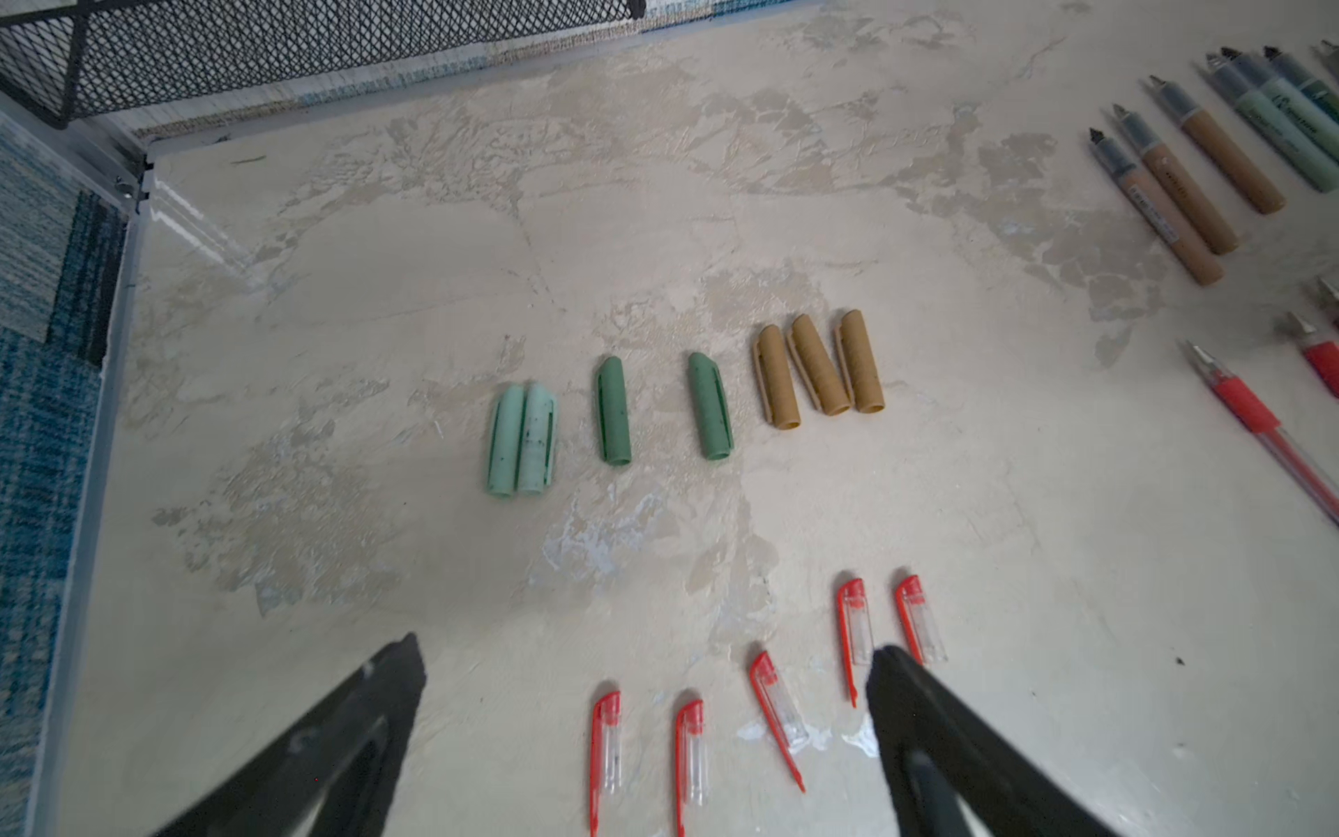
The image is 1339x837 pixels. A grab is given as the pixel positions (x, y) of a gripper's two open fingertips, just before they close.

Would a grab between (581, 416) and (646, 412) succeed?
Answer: Yes

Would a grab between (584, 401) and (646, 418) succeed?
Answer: Yes

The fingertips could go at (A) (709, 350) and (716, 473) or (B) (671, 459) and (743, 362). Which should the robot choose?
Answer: A

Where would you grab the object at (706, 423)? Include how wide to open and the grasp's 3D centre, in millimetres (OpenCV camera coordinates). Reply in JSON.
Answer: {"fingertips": [[692, 341], [729, 483]], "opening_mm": 83, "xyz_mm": [38, 2, 267]}

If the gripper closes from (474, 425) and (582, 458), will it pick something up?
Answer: Yes

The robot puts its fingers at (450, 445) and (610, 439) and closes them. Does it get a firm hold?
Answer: No

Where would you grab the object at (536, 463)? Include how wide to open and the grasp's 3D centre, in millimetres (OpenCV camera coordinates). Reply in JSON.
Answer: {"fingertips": [[478, 442], [577, 442]], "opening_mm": 56, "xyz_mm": [-65, 20, 263]}

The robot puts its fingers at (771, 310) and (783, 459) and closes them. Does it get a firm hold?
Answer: Yes

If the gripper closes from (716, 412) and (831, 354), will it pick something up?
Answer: No

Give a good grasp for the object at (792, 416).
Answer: [[754, 322], [797, 448]]

